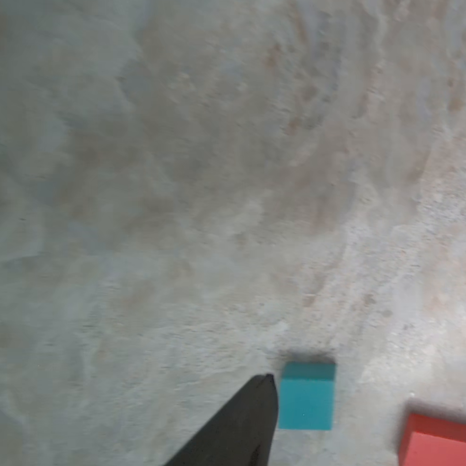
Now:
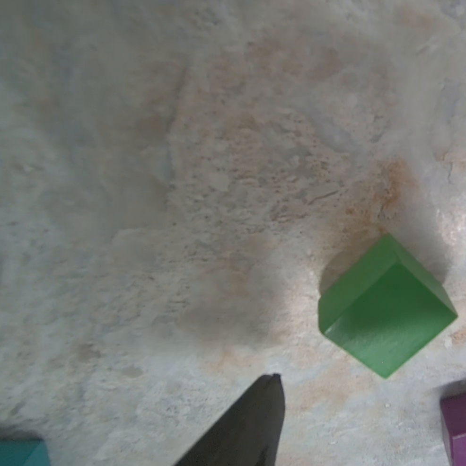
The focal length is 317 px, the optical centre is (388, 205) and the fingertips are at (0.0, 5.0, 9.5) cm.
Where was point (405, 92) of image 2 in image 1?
out of view
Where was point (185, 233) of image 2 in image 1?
[422, 225]
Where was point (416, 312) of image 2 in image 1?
out of view
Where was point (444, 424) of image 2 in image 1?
out of view
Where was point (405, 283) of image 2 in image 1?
out of view
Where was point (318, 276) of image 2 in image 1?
out of view
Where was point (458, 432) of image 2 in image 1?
out of view
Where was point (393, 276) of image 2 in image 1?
out of view
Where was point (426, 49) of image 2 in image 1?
out of view
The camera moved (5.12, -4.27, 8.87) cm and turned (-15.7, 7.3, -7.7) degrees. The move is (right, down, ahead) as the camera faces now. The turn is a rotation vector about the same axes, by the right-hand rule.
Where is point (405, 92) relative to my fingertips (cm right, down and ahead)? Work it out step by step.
Match in image 1: out of view, so can't triangulate
Depth by eye ≈ 7.9 cm
Right of the camera ≈ 0.4 cm
Down from the camera ≈ -2.6 cm
Offset = (right, down, depth) - fingertips = (0.4, -2.6, 7.9) - (0.0, 5.0, 9.5) = (0.4, -7.6, -1.6) cm
Between the fingers? no
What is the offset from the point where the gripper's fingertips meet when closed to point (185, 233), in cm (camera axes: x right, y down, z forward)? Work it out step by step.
Match in image 1: (422, 225)
Lens distortion: small
Corrected for the turn = (422, 225) rotated by (15.7, -7.3, 7.7) degrees = (385, 139)
Disparity in x = 385 - 185 = 200 px
Pixels from centre = 385 - 388 = -3 px
Depth = (focal length * move right - pixels from centre * move ahead) / disparity = (317 * 5.12 - (-3) * 8.87) / 200 = (1623.04 - (-26.61)) / 200 = 1649.65 / 200 = 8.2 cm
Right of the camera = (x - centre x) * depth / focal length = (185 - 388) * 8.2 / 317 = -5.3 cm
Down from the camera = (y - centre y) * depth / focal length = (233 - 205) * 8.2 / 317 = 0.7 cm
Offset = (right, down, depth) - fingertips = (-5.3, 0.7, 8.2) - (0.0, 5.0, 9.5) = (-5.3, -4.3, -1.3) cm
Between the fingers? no
